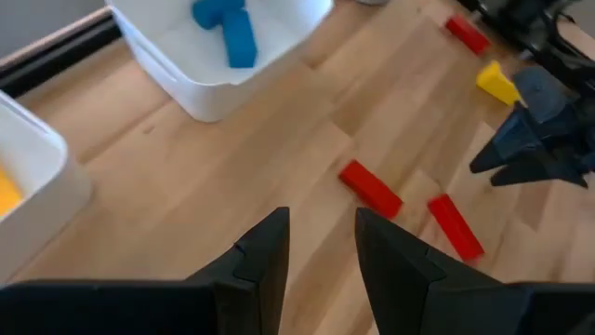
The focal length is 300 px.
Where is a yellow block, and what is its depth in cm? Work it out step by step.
Location: (495, 83)
Opposite edges: (484, 69), (509, 104)
Size in the image = √((509 - 484)² + (104 - 69)²) = 43 px
Actual size ≈ 6.7 cm
Distance = focal length · actual size / size in the image = 300 · 6.7 / 43 = 46.7 cm
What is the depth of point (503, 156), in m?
0.296
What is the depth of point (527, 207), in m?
0.400
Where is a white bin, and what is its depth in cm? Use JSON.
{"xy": [178, 50], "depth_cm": 34.8}
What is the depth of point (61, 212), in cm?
24.3
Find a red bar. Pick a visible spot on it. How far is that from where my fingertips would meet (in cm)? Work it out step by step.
Where the fingertips would meet: at (327, 223), depth ≈ 11.0 cm
Red bar: at (444, 212), depth ≈ 35.0 cm
Forward = object depth - fingertip depth = 35.0 - 11.0 = 24.0 cm
Right of the fingertips ≈ 15.9 cm
Down from the fingertips ≈ 3.0 cm
Total distance = √(forward² + right² + down²) = √(24.0² + 15.9² + 3.0²) = 28.9 cm
